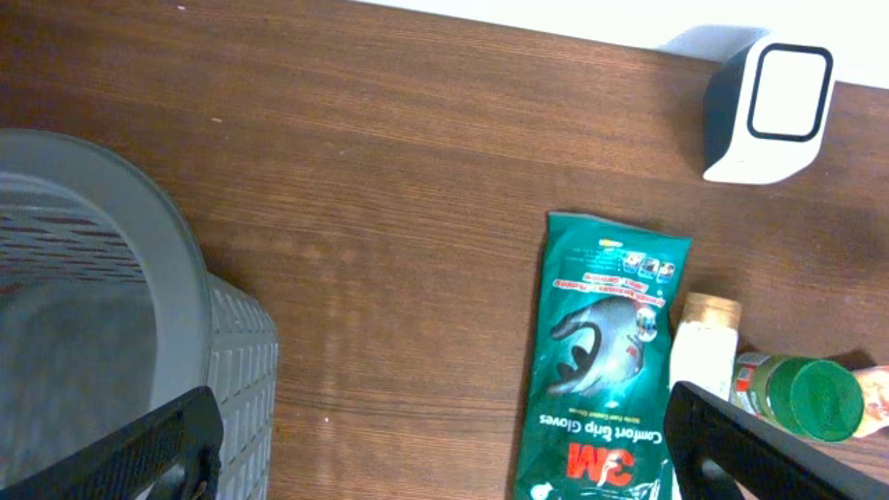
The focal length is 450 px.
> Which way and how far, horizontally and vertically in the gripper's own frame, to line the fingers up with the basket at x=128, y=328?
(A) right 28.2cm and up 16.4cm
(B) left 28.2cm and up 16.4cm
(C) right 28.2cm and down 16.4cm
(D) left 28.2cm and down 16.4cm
(D) left 28.2cm and down 16.4cm
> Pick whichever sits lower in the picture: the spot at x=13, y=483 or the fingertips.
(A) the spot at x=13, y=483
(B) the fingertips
(A) the spot at x=13, y=483
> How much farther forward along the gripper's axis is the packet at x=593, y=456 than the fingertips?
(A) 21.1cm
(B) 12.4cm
(A) 21.1cm
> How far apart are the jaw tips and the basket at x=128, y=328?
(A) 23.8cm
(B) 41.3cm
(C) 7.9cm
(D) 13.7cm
(B) 41.3cm
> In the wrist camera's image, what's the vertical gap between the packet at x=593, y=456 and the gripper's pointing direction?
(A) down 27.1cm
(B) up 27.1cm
(A) down 27.1cm
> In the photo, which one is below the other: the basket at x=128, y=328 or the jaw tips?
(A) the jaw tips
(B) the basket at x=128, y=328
(A) the jaw tips
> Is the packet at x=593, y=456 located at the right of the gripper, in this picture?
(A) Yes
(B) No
(A) Yes
